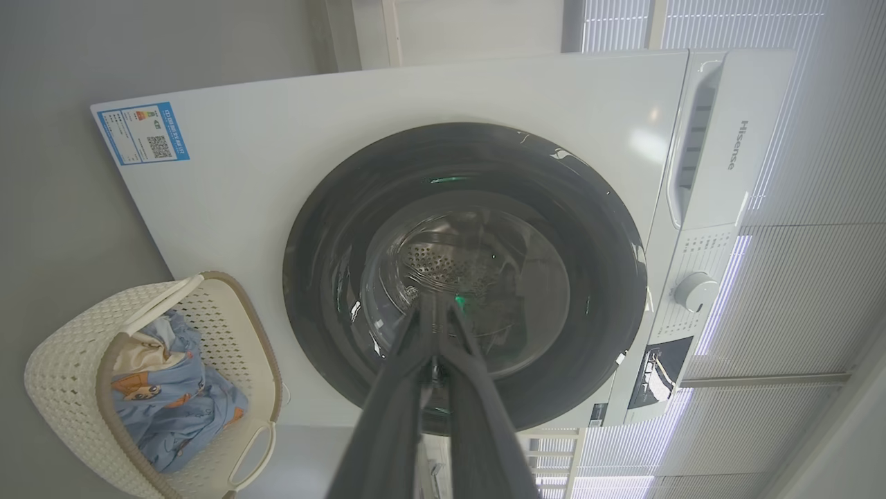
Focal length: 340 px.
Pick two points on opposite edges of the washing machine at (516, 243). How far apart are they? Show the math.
Real size ≈ 80.9 cm
Edges: (163, 258), (736, 234)
Apparent size = √((736 − 163)² + (258 − 234)²) = 574 px
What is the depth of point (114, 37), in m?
0.447
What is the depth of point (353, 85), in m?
0.373
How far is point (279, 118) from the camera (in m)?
0.393
